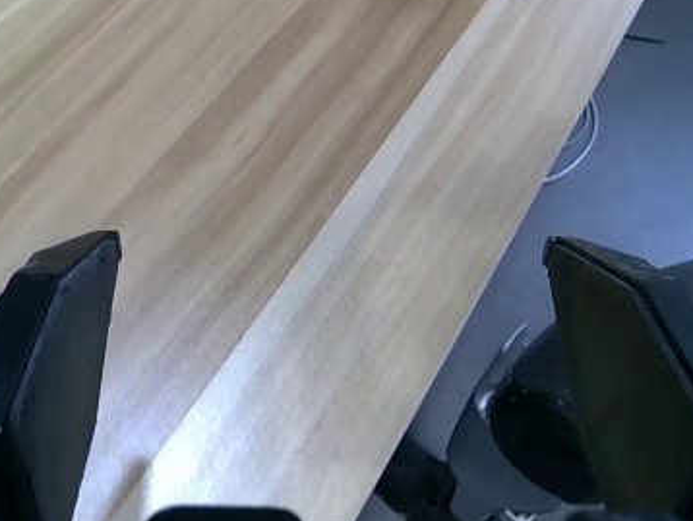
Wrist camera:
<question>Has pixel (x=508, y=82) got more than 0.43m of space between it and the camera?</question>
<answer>No</answer>
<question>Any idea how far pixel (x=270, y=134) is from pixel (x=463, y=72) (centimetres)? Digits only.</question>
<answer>7.8</answer>
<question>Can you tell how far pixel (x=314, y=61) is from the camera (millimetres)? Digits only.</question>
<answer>268</answer>
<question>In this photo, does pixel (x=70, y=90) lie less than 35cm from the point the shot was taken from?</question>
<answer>Yes</answer>
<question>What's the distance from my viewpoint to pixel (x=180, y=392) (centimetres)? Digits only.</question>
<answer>20.6</answer>
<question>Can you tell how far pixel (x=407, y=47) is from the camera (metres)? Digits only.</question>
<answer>0.279</answer>
